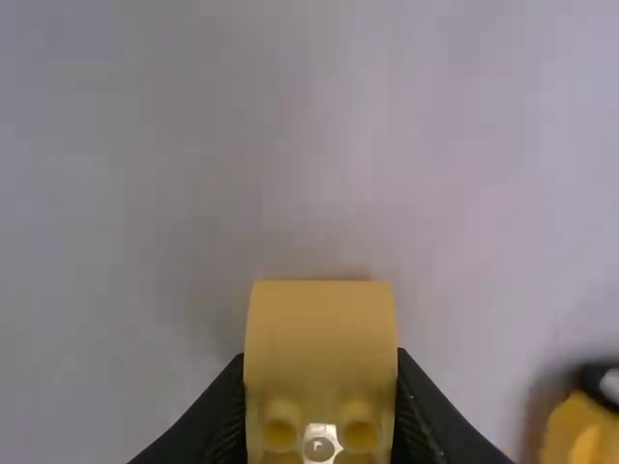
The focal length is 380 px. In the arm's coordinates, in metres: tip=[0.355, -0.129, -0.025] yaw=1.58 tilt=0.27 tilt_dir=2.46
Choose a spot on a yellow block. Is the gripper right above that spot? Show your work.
Yellow block: pixel (319, 330)
Where the gripper would land: (319, 372)
Error right in the image: about -0.002 m
Error up in the image: about 0.019 m
Image right, in the arm's axes = (cos(yaw), sin(yaw)) = (cos(1.58), sin(1.58)) = (-0.009, 1.000)
Image up, in the arm's axes = (-sin(yaw), cos(yaw)) = (-1.000, -0.009)
Move = error right * image right + error up * image up = -0.002 * (-0.009, 1.000) + 0.019 * (-1.000, -0.009) = (-0.019, -0.002) m
Target = tip + move = (0.355, -0.129) + (-0.019, -0.002) = (0.336, -0.131) m
Distance to move = sqrt((-0.019)^2 + (-0.002)^2) = 0.019 m
Lined up (within 0.02 m)? 0.019 < 0.02, so yes
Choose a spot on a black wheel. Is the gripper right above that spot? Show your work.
Black wheel: pixel (602, 380)
Where the gripper would land: (319, 372)
Error right in the image: about 0.092 m
Error up in the image: about -0.018 m
Image right, in the arm's axes = (cos(yaw), sin(yaw)) = (cos(1.58), sin(1.58)) = (-0.009, 1.000)
Image up, in the arm's axes = (-sin(yaw), cos(yaw)) = (-1.000, -0.009)
Move = error right * image right + error up * image up = 0.092 * (-0.009, 1.000) + (-0.018) * (-1.000, -0.009) = (0.017, 0.092) m
Target = tip + move = (0.355, -0.129) + (0.017, 0.092) = (0.372, -0.037) m
Distance to move = sqrt(0.017^2 + 0.092^2) = 0.094 m
Lined up (within 0.02 m)? 0.094 >= 0.02, so no
